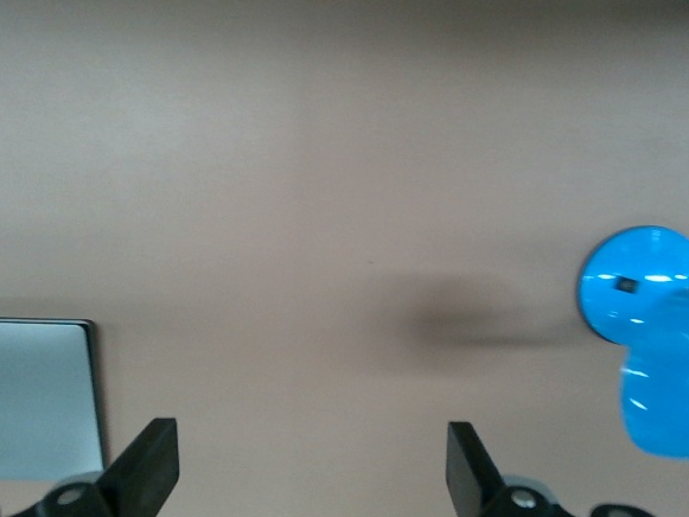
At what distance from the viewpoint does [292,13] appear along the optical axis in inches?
18.93

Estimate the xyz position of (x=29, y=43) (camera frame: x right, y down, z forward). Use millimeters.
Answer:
(-338, -230, 491)

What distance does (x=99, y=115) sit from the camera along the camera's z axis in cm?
50.2

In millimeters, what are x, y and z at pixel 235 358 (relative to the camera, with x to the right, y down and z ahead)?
(-131, 120, 549)

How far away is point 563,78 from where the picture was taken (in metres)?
0.487

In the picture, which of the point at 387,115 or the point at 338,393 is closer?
the point at 387,115

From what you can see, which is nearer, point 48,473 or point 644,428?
point 644,428

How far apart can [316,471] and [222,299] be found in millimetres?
248

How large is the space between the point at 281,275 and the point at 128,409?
0.258 metres

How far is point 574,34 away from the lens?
18.88 inches

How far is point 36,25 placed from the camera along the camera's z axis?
0.488 meters

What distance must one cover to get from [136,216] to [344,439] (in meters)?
0.363

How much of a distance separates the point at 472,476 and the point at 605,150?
0.491 metres

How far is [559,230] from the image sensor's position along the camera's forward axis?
1.693ft

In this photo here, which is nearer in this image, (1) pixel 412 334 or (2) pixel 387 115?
(2) pixel 387 115

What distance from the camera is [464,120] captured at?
0.497m

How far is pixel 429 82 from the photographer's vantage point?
49.0 centimetres
